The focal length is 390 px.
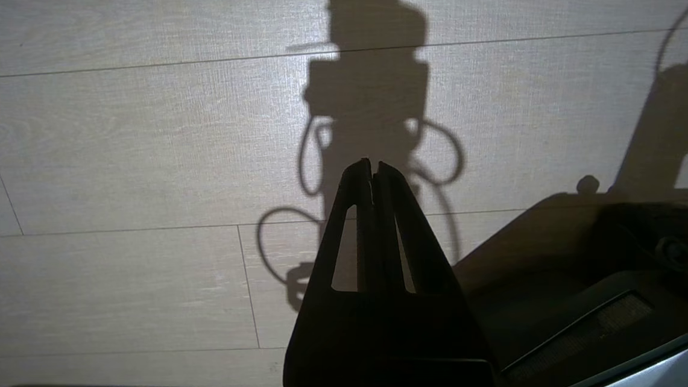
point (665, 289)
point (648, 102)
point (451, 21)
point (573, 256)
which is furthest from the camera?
point (573, 256)

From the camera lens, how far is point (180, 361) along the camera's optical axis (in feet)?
1.885

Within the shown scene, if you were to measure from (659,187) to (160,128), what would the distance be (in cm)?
59.3

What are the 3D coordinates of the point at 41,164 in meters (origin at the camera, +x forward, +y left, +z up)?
(0.467, 0.368, 0.036)

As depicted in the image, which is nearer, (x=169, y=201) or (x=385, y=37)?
(x=385, y=37)

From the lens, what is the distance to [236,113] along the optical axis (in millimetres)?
441

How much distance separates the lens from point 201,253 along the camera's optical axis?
507mm

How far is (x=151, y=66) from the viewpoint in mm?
424

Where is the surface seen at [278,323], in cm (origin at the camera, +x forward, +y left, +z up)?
(54.6, 9.2, -18.0)

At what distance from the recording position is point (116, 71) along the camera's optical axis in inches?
16.77

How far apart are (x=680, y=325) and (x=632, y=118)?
10.60 inches

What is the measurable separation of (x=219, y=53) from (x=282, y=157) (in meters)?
0.131

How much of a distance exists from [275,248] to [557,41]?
1.307 ft

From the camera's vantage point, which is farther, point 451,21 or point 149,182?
point 149,182

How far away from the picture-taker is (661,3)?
400 millimetres

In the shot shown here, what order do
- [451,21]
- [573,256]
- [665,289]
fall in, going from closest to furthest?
[665,289], [451,21], [573,256]

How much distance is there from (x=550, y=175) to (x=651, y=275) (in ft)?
0.585

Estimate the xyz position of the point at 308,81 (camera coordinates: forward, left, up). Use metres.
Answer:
(0.429, 0.040, 0.124)

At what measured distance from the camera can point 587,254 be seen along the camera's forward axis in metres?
0.499

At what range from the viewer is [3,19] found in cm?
40.9

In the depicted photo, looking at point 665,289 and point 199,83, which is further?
point 199,83

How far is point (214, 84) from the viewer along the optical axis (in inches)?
16.92

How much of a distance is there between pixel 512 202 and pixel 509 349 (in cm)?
19.2
